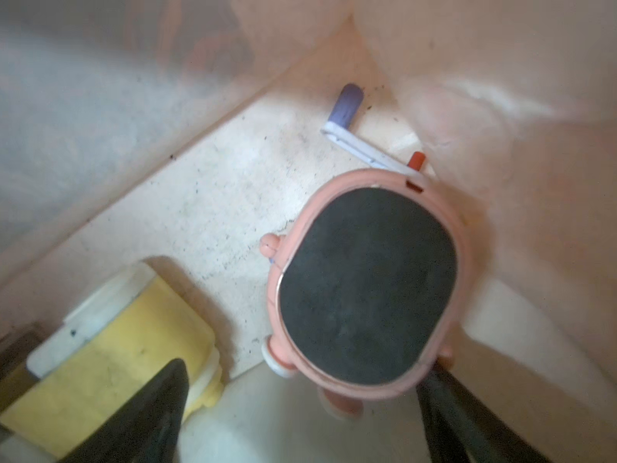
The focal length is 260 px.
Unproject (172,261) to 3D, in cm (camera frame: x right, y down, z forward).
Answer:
(-8.4, 1.7, 15.6)

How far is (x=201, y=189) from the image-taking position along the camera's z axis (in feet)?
0.48

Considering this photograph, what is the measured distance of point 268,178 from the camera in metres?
0.14

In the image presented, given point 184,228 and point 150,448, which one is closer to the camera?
point 150,448

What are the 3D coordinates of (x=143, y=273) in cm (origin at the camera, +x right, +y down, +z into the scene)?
(-9.0, 2.1, 13.8)

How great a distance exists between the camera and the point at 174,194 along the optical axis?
0.15 meters

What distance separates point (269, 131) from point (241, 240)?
0.197ft

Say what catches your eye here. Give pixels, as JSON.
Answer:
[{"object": "pink sharpener", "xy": [366, 289]}, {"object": "yellow sharpener", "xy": [114, 352]}]

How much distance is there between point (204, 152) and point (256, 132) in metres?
0.03

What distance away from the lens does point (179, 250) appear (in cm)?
15.5

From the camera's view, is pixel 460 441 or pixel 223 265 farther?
pixel 223 265

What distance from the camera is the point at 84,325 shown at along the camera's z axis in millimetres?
119

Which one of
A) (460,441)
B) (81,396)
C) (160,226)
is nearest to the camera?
(460,441)

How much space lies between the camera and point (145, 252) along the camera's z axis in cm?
15.5

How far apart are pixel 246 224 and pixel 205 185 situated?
31mm

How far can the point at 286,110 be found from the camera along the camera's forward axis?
138mm

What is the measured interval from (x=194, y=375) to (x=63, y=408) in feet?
0.19

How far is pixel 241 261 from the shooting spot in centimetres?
15.6
